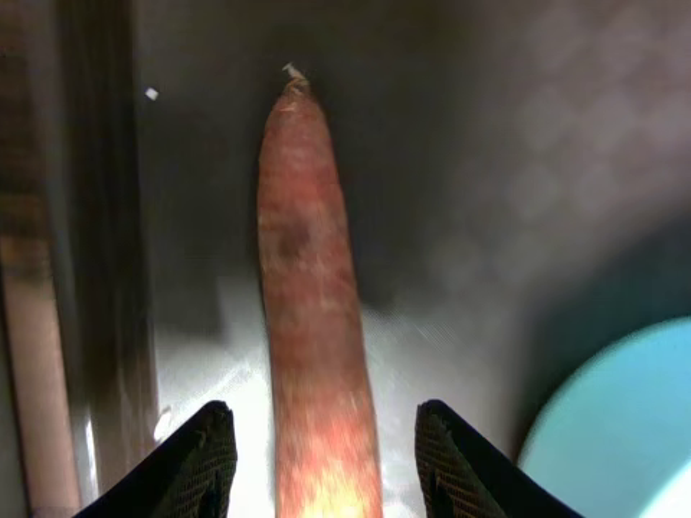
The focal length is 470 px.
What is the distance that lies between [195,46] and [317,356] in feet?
0.219

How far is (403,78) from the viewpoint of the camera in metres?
0.102

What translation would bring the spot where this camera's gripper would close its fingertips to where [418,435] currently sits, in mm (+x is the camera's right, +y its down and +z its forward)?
(21, 2, 2)

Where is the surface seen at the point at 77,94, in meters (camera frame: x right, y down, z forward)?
(-0.051, -0.031, 0.086)

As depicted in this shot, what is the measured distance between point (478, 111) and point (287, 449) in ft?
0.281

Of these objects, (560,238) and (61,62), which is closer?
(61,62)

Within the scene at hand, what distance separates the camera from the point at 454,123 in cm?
10.7

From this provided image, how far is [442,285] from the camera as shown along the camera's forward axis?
0.118 meters

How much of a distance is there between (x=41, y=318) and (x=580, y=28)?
0.138 meters

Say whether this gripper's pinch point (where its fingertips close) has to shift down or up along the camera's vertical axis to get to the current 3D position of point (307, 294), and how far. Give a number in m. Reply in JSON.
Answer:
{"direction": "up", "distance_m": 0.027}

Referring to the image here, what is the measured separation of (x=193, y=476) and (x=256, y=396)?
0.156 ft

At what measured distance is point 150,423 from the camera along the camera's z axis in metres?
0.112

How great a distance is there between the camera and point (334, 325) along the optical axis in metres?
0.093

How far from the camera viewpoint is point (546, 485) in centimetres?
11.6

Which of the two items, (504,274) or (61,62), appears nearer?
(61,62)

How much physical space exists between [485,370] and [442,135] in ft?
0.207

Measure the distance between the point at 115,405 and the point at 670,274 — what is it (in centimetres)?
14.7

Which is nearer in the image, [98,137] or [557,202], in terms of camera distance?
[98,137]

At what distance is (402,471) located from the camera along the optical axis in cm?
13.1

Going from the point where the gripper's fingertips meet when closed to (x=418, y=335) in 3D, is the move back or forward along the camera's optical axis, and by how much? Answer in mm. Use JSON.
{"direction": "forward", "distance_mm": 25}

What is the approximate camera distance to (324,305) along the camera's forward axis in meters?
0.091

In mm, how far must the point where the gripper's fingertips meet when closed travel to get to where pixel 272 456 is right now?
35

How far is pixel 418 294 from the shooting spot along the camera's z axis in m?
0.117

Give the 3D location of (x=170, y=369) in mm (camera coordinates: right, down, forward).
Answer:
(-42, 26, 109)

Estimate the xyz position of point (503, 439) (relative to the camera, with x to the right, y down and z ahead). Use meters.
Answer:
(0.045, 0.052, 0.135)
